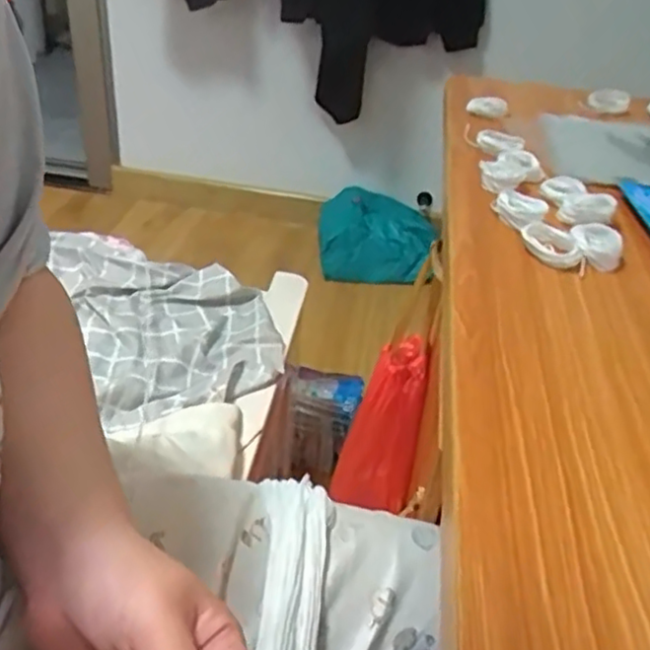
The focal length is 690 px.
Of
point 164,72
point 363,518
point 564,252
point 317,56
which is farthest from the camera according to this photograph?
point 164,72

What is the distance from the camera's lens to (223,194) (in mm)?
2034

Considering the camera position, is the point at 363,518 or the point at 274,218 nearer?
the point at 363,518

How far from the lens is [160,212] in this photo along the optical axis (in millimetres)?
2037

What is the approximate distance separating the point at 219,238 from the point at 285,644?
5.630 feet

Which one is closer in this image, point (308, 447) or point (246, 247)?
point (308, 447)

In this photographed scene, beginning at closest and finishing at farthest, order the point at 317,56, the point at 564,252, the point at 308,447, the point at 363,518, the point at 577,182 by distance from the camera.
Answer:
the point at 564,252
the point at 577,182
the point at 363,518
the point at 308,447
the point at 317,56

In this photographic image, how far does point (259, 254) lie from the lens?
6.627ft

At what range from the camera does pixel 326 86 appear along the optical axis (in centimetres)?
172.8

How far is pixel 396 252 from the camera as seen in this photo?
177.5 cm

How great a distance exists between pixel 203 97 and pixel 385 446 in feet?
5.141

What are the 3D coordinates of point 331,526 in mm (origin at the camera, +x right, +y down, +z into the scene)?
(5, 140, 478)

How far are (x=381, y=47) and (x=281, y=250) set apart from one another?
0.623 meters

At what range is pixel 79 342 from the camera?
1.425 ft

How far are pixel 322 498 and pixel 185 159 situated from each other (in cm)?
169.6

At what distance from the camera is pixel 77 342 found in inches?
17.16

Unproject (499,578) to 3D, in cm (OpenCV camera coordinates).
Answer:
(5.3, 7.7, 20.8)

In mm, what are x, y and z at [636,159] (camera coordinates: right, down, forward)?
(241, -128, 530)

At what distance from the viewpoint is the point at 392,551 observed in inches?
18.82

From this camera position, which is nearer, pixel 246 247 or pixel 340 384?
pixel 340 384

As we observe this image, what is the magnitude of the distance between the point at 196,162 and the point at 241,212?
0.197 metres

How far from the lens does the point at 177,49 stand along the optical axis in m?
1.700

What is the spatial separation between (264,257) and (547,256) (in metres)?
1.683
